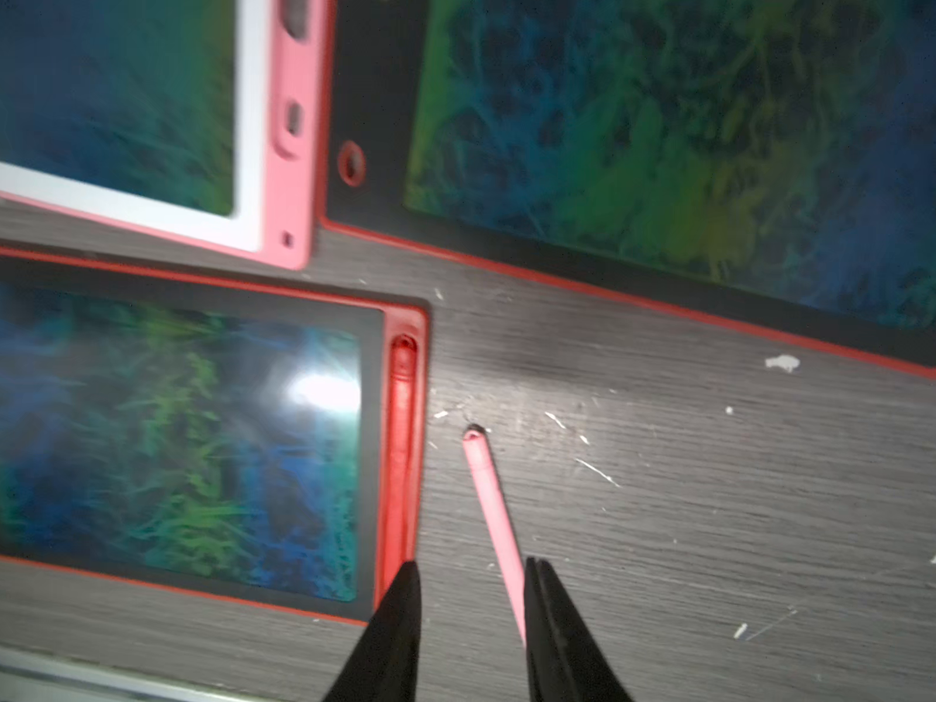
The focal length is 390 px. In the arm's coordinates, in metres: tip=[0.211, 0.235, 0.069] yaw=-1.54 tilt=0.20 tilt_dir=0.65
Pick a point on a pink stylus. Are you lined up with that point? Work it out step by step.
Pink stylus: pixel (476, 447)
Spot straight below the gripper: (510, 445)
Offset right in the image ≈ -0.012 m
Offset up in the image ≈ 0.000 m
Image right, in the arm's axes = (cos(yaw), sin(yaw)) = (cos(-1.54), sin(-1.54)) = (0.031, -1.000)
Image up, in the arm's axes = (-sin(yaw), cos(yaw)) = (1.000, 0.031)
Move = offset right × image right + offset up × image up = -0.012 × (0.031, -1.000) + 0.000 × (1.000, 0.031) = (0.000, 0.012) m
Goal = tip + move = (0.211, 0.235) + (0.000, 0.012) = (0.211, 0.247) m
Distance to move = √(0.000² + 0.012²) = 0.012 m
Lined up (within 0.02 m)? 0.012 < 0.02, so yes
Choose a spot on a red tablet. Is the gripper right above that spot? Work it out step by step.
Red tablet: pixel (183, 427)
Spot straight below the gripper: (510, 445)
Offset right in the image ≈ -0.131 m
Offset up in the image ≈ 0.001 m
Image right, in the arm's axes = (cos(yaw), sin(yaw)) = (cos(-1.54), sin(-1.54)) = (0.031, -1.000)
Image up, in the arm's axes = (-sin(yaw), cos(yaw)) = (1.000, 0.031)
Move = offset right × image right + offset up × image up = -0.131 × (0.031, -1.000) + 0.001 × (1.000, 0.031) = (-0.003, 0.131) m
Goal = tip + move = (0.211, 0.235) + (-0.003, 0.131) = (0.208, 0.366) m
Distance to move = √((-0.003)² + 0.131²) = 0.131 m
Lined up (within 0.02 m)? 0.131 ≥ 0.02, so no
